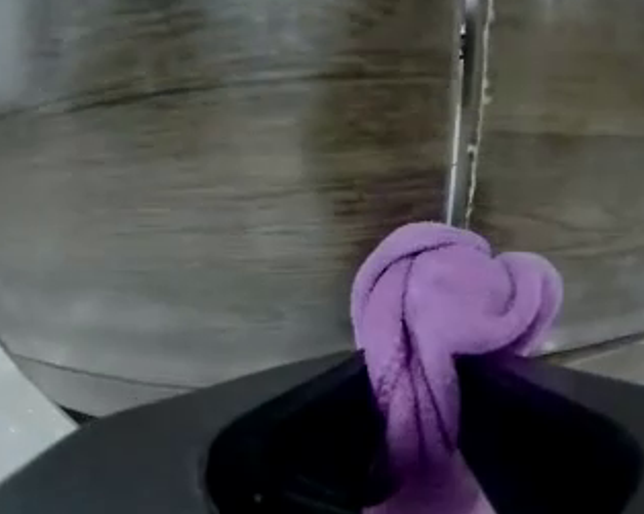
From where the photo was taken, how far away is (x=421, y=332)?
0.086 m

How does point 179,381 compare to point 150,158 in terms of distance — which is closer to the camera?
point 150,158

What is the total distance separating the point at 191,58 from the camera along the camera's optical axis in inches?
3.75

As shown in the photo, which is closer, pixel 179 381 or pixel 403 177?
pixel 403 177

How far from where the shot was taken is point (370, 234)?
130 mm

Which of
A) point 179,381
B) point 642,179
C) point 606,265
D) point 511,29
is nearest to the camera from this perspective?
point 511,29

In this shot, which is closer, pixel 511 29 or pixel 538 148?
pixel 511 29

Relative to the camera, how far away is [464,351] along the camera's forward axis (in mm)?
81

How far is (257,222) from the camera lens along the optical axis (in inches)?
5.23

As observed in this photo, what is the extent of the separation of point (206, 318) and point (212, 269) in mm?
37

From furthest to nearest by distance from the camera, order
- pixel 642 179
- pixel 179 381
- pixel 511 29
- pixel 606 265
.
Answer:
pixel 179 381, pixel 606 265, pixel 642 179, pixel 511 29

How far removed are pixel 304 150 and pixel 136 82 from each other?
0.071 metres

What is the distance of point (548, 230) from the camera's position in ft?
0.393

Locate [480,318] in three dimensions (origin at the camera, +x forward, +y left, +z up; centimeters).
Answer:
(8.2, -4.4, -1.9)

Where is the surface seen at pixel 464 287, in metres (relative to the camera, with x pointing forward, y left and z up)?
(0.086, -0.041, -0.010)

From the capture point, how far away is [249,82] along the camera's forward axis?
99mm

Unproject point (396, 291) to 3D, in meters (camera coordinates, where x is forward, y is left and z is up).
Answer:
(0.095, -0.023, -0.011)

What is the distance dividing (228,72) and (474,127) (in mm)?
91

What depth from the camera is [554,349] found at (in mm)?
171

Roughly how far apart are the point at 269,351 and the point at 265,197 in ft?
0.323

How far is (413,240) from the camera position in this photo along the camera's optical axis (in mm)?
99

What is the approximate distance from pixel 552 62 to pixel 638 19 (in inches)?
1.94

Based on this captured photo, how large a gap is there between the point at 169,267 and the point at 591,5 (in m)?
0.216
